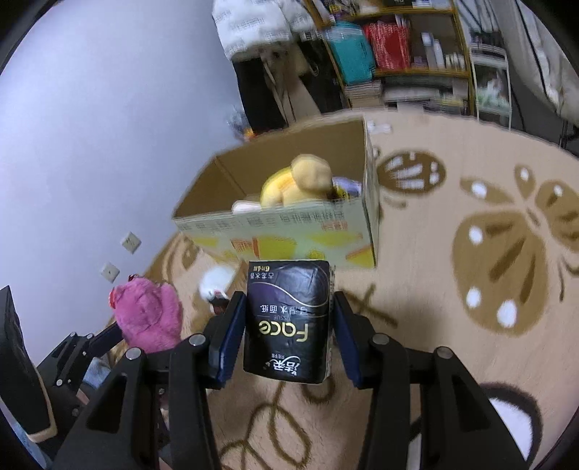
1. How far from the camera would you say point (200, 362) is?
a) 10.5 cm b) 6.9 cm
b
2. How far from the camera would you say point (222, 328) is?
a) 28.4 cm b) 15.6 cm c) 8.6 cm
c
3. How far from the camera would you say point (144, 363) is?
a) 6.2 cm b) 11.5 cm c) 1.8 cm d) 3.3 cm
a
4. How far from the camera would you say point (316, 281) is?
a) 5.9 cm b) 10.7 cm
b
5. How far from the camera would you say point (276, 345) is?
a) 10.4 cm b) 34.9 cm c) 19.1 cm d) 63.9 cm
a
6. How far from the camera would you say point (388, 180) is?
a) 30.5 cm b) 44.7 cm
a
